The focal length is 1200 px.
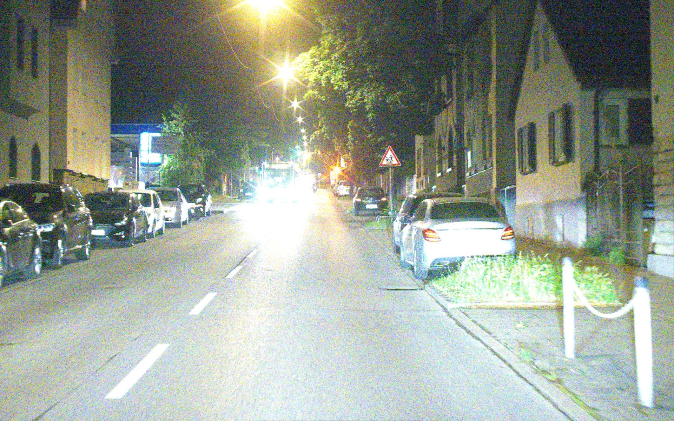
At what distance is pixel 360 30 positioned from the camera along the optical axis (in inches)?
1656

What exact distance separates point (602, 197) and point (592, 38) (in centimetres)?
410

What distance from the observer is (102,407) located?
8680 millimetres

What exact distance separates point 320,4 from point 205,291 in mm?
26859

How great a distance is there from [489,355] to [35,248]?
10963 millimetres

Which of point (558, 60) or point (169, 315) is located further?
point (558, 60)

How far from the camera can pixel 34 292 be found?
61.8ft

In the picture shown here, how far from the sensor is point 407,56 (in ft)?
138

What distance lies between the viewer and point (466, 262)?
20627 mm

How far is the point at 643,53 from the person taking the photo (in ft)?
90.6

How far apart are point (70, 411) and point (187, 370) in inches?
80.6

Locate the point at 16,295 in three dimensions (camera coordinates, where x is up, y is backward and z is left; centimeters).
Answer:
(-134, -1808, 479)

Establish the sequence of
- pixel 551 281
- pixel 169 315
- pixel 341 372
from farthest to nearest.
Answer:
1. pixel 551 281
2. pixel 169 315
3. pixel 341 372

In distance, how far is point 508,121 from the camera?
38.8 m

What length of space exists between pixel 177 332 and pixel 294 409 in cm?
479

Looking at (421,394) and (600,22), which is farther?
(600,22)

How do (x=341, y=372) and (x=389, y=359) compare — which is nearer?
(x=341, y=372)

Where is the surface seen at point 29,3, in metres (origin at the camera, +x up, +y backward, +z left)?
(5.72, -34.17, 8.67)

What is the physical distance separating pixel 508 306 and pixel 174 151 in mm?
51603

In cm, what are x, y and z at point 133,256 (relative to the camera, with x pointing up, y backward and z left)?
(-116, -2789, 466)

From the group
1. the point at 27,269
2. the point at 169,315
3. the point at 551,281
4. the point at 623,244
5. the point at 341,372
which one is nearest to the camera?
the point at 341,372

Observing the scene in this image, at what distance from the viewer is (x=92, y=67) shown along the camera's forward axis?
46.0 meters

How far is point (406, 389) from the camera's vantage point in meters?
9.67
